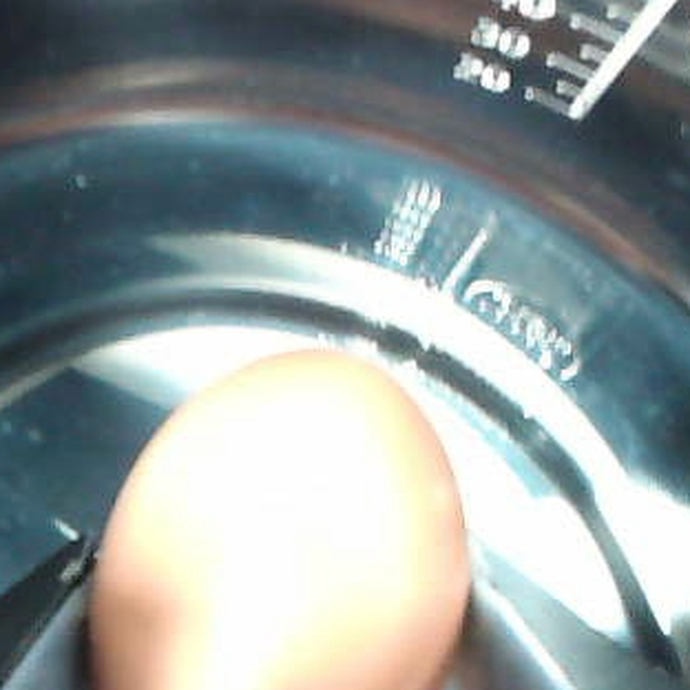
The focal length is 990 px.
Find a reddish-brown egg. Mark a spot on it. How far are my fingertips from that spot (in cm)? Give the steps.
Where the fingertips would meet: pixel (275, 558), depth ≈ 13.4 cm
Reddish-brown egg: pixel (281, 571), depth ≈ 10.1 cm
Ahead = object depth − fingertip depth = 10.1 − 13.4 = -3.3 cm
Right of the fingertips ≈ 0.1 cm
Down from the fingertips ≈ -0.5 cm
Straight-line distance = √(ahead² + right² + down²) = √((-3.3)² + 0.1² + (-0.5)²) = 3.3 cm
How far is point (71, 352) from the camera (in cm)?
17.2
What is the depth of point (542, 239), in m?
0.147
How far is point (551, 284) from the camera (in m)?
0.151
